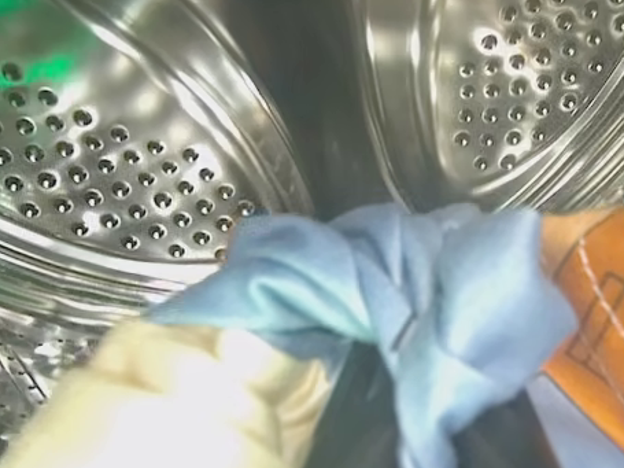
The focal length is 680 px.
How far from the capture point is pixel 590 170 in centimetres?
32.4

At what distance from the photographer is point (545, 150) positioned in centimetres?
33.8

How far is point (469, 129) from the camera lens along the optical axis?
1.112 feet

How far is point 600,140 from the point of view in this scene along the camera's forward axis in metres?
0.323

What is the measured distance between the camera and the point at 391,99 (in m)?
0.319

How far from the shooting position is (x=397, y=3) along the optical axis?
30.2 centimetres

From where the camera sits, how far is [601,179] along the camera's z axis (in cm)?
31.8
